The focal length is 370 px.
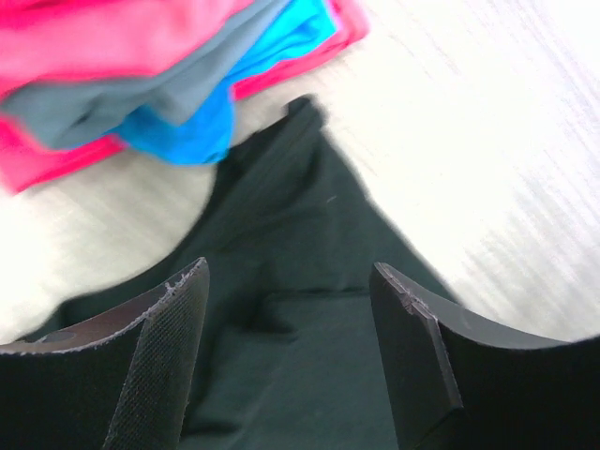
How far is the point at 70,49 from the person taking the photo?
11.6 cm

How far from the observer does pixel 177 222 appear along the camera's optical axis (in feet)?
0.717

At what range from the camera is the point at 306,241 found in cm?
22.4

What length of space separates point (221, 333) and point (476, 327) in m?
0.160

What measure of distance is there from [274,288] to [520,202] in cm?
25.0

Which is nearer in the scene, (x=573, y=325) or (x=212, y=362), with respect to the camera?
(x=212, y=362)

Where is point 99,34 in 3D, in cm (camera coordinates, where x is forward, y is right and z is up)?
(12.4, -6.8, 6.6)

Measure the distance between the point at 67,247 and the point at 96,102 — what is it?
0.302 ft

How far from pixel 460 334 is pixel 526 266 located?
0.308 metres

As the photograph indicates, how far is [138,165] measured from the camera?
21.1cm

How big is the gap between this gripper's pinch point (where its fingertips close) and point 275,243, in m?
0.067

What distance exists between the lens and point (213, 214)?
20.2cm

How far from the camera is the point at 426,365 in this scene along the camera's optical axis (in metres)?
0.088

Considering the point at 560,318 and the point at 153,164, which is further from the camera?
the point at 560,318

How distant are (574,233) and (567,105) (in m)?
0.128

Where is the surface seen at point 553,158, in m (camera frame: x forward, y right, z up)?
(0.352, 0.244, 0.066)

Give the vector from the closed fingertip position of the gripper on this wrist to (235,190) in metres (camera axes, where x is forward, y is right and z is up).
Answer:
(0.046, -0.031, 0.037)

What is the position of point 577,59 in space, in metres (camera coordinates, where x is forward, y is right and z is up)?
(0.373, 0.284, 0.172)

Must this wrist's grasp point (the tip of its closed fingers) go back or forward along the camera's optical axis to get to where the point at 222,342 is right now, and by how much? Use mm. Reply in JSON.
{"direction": "forward", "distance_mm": 63}

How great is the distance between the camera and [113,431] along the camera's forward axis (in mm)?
71

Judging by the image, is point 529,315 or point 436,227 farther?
point 529,315

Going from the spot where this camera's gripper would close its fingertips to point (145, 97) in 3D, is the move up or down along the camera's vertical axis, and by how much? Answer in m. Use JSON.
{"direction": "up", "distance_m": 0.076}

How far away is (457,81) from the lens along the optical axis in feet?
1.011

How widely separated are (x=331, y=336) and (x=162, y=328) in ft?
0.538

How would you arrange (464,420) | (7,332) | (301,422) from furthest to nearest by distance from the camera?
1. (301,422)
2. (7,332)
3. (464,420)

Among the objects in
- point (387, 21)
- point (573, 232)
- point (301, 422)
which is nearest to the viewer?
point (301, 422)

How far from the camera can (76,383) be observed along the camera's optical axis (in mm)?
58
